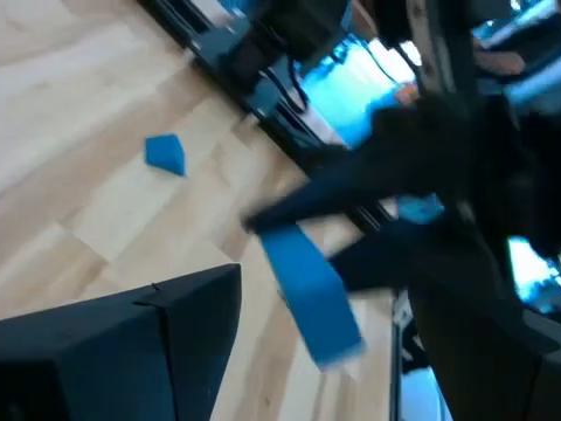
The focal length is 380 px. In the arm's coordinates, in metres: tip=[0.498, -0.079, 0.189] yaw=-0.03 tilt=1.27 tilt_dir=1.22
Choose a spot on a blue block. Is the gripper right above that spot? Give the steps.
Blue block: pixel (316, 297)
Going straight down, the gripper lands at: (325, 280)
Offset right in the picture ~ -0.005 m
Offset up in the picture ~ -0.008 m
Picture right, in the arm's axes = (cos(yaw), sin(yaw)) = (cos(-0.03), sin(-0.03)) = (1.000, -0.030)
Picture up, in the arm's axes = (-sin(yaw), cos(yaw)) = (0.030, 1.000)
Move = offset right * picture right + offset up * picture up = -0.005 * (1.000, -0.030) + (-0.008) * (0.030, 1.000) = (-0.005, -0.008) m
Goal = tip + move = (0.498, -0.079) + (-0.005, -0.008) = (0.493, -0.087) m
Length of the move = sqrt((-0.005)**2 + (-0.008)**2) = 0.009 m
Lined up (within 0.02 m)? 0.009 < 0.02, so yes
